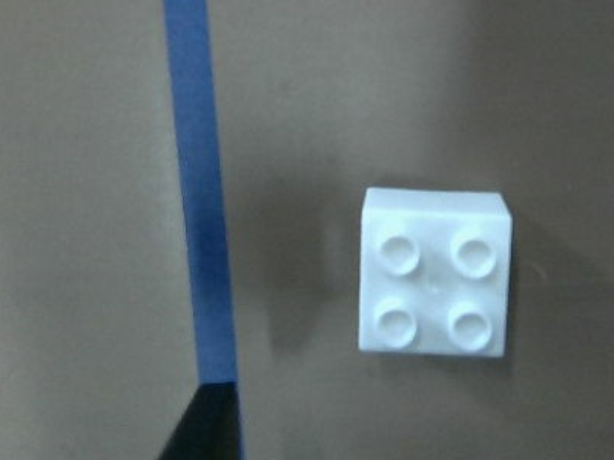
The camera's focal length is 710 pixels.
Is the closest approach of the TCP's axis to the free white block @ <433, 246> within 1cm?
No

